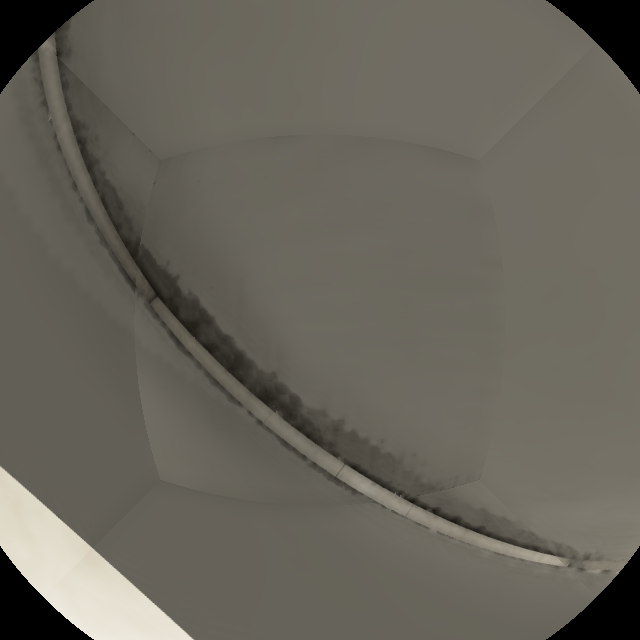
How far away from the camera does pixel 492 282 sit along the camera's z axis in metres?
0.066

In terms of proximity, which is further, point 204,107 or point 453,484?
point 453,484

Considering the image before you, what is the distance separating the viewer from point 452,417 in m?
0.141

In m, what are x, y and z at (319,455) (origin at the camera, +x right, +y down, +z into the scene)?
(-0.003, 0.734, 1.136)

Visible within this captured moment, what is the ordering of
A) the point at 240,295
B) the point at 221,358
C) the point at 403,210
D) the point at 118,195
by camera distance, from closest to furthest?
the point at 403,210
the point at 240,295
the point at 118,195
the point at 221,358

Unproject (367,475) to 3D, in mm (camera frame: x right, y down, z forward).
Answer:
(223, 731, 929)

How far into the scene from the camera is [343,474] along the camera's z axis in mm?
1085

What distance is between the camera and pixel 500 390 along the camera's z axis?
0.308ft

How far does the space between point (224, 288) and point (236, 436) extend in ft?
0.627

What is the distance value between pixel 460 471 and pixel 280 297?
0.282 meters

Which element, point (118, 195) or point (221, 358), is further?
point (221, 358)

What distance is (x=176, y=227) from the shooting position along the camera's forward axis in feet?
0.734

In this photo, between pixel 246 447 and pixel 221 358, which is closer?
pixel 246 447

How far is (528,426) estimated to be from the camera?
92 mm

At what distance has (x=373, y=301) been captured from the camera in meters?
0.115

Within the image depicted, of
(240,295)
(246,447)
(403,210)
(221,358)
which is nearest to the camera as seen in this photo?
(403,210)

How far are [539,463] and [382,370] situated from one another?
160 mm

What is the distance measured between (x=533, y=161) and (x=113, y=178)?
619 mm

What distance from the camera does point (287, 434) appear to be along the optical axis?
1.184 metres

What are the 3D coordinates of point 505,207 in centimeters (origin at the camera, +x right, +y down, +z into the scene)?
(5.3, -3.2, 4.7)

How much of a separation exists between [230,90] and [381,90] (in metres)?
0.073

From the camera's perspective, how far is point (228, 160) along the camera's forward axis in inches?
4.01

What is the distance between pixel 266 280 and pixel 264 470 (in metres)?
0.132
